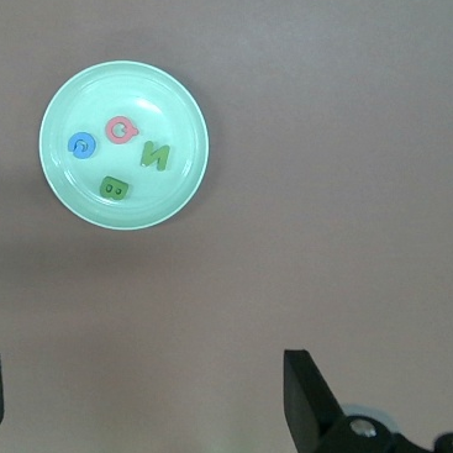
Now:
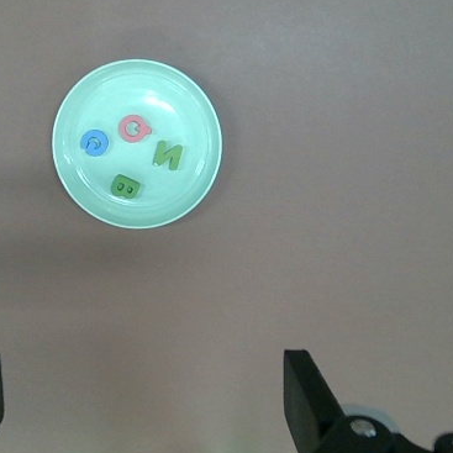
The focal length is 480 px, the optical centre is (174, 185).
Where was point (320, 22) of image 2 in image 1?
[303, 19]
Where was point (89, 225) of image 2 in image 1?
[79, 227]
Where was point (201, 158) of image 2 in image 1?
[189, 158]
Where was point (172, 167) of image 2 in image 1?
[160, 167]
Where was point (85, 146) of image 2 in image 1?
[73, 148]
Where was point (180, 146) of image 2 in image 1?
[167, 146]
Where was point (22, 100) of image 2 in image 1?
[9, 105]
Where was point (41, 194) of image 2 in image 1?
[30, 198]
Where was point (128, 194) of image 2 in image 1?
[117, 195]
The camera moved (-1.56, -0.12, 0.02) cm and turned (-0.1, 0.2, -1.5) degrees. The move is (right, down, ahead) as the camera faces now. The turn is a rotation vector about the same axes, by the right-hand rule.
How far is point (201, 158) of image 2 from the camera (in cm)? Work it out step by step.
Match in image 1: (189, 158)
Lens distortion: small
With the camera's turn undone = (189, 158) rotated by (0.1, -0.2, 1.5) degrees = (188, 158)
Parallax in x = 188 − 201 = -13 px
Pixels from centre = 188 − 174 = 14 px
Depth = (focal length × move right − pixels from centre × move ahead) ÷ parallax = (480 × (-1.56) − 14 × 0.02) ÷ (-13) = (-748.8 − 0.28) ÷ (-13) = -749.08 ÷ (-13) = 57.6 cm
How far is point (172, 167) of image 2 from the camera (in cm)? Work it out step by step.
Match in image 1: (160, 167)
Lens distortion: small
With the camera's turn undone = (160, 167) rotated by (0.1, -0.2, 1.5) degrees = (159, 166)
Parallax in x = 159 − 172 = -13 px
Pixels from centre = 159 − 174 = -15 px
Depth = (focal length × move right − pixels from centre × move ahead) ÷ parallax = (480 × (-1.56) − (-15) × 0.02) ÷ (-13) = (-748.8 − (-0.3)) ÷ (-13) = -748.5 ÷ (-13) = 57.6 cm
